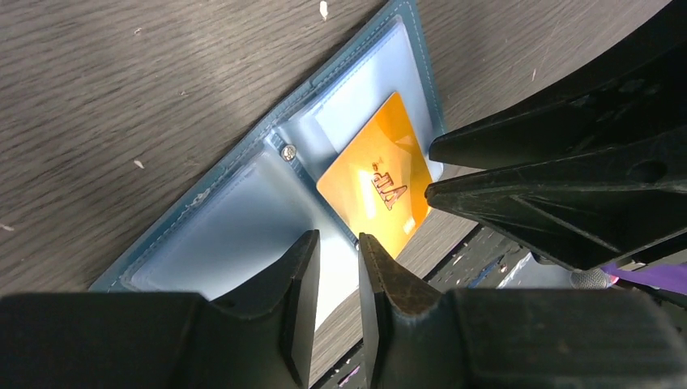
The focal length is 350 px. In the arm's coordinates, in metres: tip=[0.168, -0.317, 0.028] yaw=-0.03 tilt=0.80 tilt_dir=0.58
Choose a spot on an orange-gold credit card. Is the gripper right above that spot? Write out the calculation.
Orange-gold credit card: at (375, 180)
Spot straight below the gripper: (325, 231)
Offset right in the image ≈ 0.026 m
Offset up in the image ≈ 0.019 m
Image right, in the arm's axes = (cos(yaw), sin(yaw)) = (cos(-0.03), sin(-0.03)) = (1.000, -0.030)
Image up, in the arm's axes = (-sin(yaw), cos(yaw)) = (0.030, 1.000)
Move = offset right · image right + offset up · image up = 0.026 · (1.000, -0.030) + 0.019 · (0.030, 1.000) = (0.027, 0.018) m
New position = tip + move = (0.168, -0.317) + (0.027, 0.018) = (0.195, -0.299) m
Length of the move = √(0.027² + 0.018²) = 0.032 m
Lined up (within 0.02 m)? 0.032 ≥ 0.02, so no
